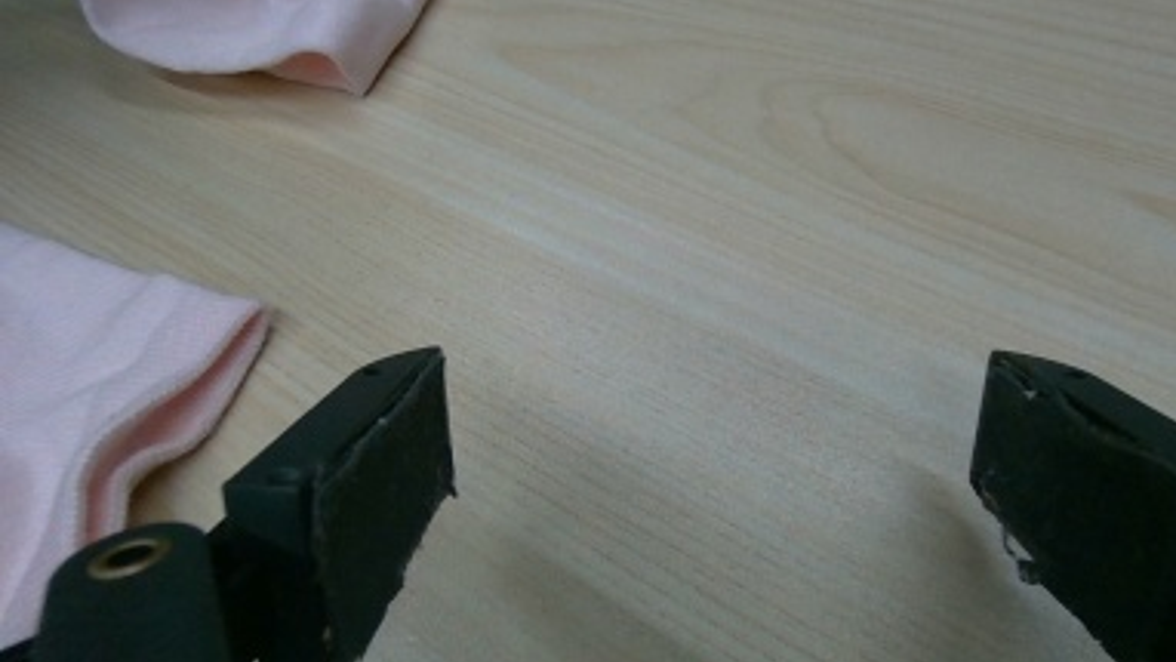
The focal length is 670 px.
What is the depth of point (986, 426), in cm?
8.7
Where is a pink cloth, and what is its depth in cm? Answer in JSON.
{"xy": [309, 26], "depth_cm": 17.0}
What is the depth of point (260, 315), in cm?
13.9
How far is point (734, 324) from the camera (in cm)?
13.1
